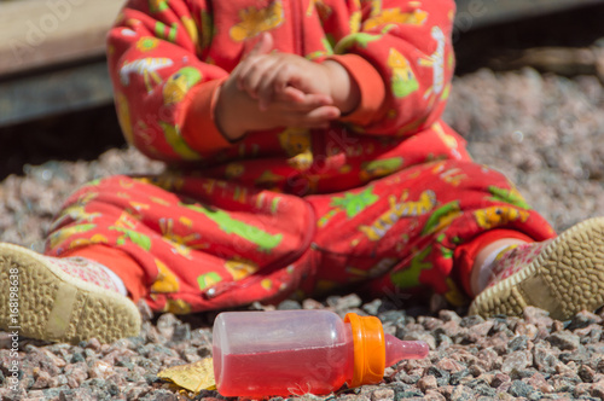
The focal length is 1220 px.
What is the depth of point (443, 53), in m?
1.073
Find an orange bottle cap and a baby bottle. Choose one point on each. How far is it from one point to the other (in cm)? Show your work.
Orange bottle cap: pixel (367, 349), depth ~ 81.8 cm
Baby bottle: pixel (302, 352), depth ~ 81.4 cm
Offset across the image ~ 4.4 cm
Depth offset = 81.8 - 81.4 = 0.4 cm
Total distance = sqrt(offset across the image**2 + depth offset**2) = sqrt(4.4**2 + 0.4**2) = 4.4 cm
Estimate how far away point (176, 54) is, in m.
1.076
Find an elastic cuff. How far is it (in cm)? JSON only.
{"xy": [116, 267], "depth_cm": 98.8}
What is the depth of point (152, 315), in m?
1.030
